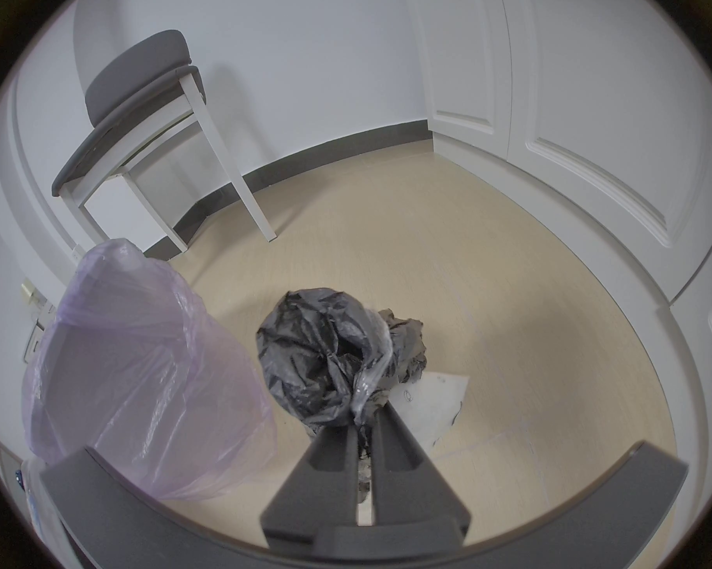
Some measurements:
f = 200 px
From the camera's point of view, is the point at column 459, row 190 or the point at column 493, row 252 farther away? Answer: The point at column 459, row 190
hey which is further back, the point at column 306, row 159 or the point at column 502, row 275 Answer: The point at column 306, row 159
Depth-wise, the point at column 387, row 107 or the point at column 481, row 457: which comes first? Answer: The point at column 481, row 457
dist the point at column 445, row 322 to the point at column 493, row 252? Answer: Approximately 16.7 cm
what is distance of the point at column 445, row 322 to the camera Answer: Approximately 24.7 cm
